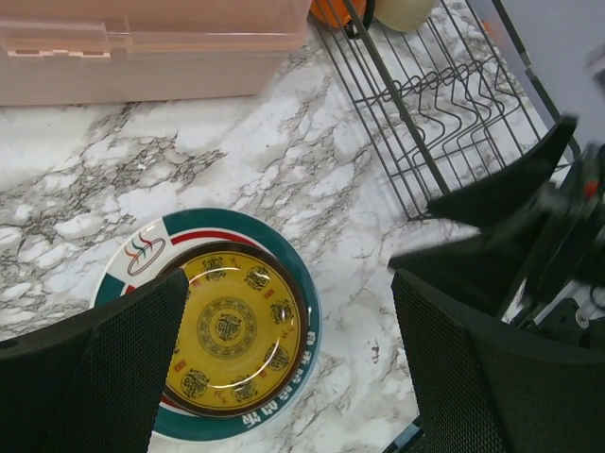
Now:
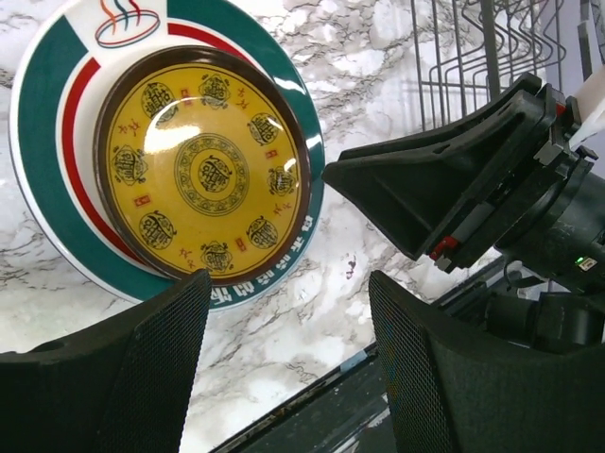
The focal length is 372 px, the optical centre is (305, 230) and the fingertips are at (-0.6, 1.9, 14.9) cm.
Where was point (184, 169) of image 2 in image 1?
[205, 331]
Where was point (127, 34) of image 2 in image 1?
[146, 260]
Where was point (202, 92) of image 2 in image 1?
[205, 272]
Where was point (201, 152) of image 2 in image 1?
[214, 314]
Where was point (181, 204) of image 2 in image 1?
[208, 357]
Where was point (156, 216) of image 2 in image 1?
[192, 373]
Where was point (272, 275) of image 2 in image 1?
[291, 389]
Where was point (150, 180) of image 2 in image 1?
[182, 349]
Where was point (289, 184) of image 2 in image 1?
[289, 311]
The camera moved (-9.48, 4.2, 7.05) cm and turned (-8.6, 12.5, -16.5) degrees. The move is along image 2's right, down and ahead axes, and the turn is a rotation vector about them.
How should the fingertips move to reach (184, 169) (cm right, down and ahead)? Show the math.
Same point in image 1: (205, 331)
Lens distortion: small
With the camera's turn undone = (205, 331) rotated by (8.6, -12.5, 16.5) degrees = (96, 234)
Parallax in x = 96 - 184 = -88 px
Pixels from centre = 96 - 305 = -209 px
Depth = (focal length * move right - pixels from centre * move ahead) / parallax = (372 * (-9.48) - (-209) * 7.05) / (-88) = (-3526.56 - (-1473.45)) / (-88) = -2053.11 / (-88) = 23.3 cm
Right of the camera = (x - centre x) * depth / focal length = (184 - 305) * 23.3 / 372 = -7.6 cm
Down from the camera = (y - centre y) * depth / focal length = (169 - 230) * 23.3 / 372 = -3.8 cm
Offset = (right, down, depth) - fingertips = (-7.6, -3.8, 23.3) - (-0.6, 1.9, 14.9) = (-7.0, -5.7, 8.4) cm
Would the fingertips close on that exact spot? no
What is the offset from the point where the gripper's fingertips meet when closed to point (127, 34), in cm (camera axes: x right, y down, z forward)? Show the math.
Same point in image 1: (146, 260)
Lens distortion: small
With the camera's turn undone = (146, 260) rotated by (8.6, -12.5, 16.5) degrees = (43, 139)
Parallax in y = 139 - 34 = 105 px
Pixels from centre = 139 - 230 = -91 px
Depth = (focal length * move down - pixels from centre * move ahead) / parallax = (372 * 4.2 - (-91) * 7.05) / 105 = (1562.4 - (-641.55)) / 105 = 2203.95 / 105 = 21.0 cm
Right of the camera: about -10.2 cm
Down from the camera: about -11.3 cm
Offset = (right, down, depth) - fingertips = (-10.2, -11.3, 21.0) - (-0.6, 1.9, 14.9) = (-9.6, -13.2, 6.1) cm
Would the fingertips close on that exact spot? no
